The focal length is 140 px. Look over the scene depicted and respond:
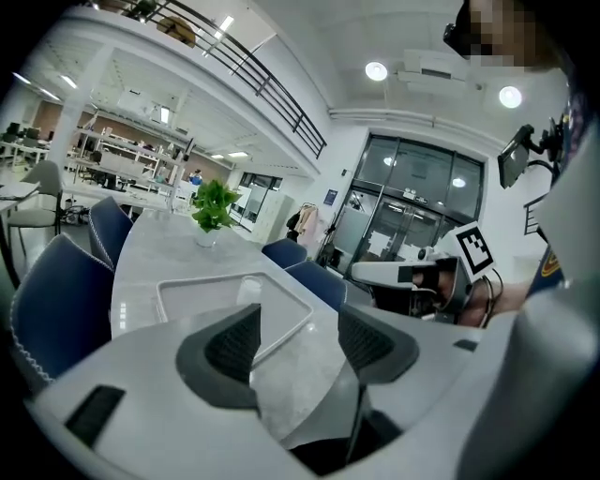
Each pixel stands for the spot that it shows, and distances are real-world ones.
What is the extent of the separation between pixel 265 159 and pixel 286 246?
4670 mm

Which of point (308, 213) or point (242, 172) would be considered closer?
point (308, 213)

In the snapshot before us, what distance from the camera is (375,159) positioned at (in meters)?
3.679

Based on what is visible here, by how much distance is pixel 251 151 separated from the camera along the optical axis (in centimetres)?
415.9

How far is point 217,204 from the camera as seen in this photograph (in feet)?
1.738

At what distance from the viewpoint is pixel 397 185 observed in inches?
129.21

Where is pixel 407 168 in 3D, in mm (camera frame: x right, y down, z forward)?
(3013, -1933, 3156)

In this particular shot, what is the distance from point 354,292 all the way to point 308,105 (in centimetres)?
520.5

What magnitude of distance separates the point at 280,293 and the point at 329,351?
252 millimetres

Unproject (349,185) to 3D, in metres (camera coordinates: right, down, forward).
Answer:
(1.441, -1.514, 3.830)

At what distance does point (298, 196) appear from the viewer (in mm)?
4534

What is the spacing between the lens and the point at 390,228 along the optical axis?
10.737ft

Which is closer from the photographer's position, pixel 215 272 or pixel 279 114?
pixel 215 272

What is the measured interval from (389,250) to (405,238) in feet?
1.662

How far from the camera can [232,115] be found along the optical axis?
82.49 inches

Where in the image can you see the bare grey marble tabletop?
(284, 379)

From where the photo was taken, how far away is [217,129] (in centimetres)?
299.6

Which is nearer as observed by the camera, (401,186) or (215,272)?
(215,272)
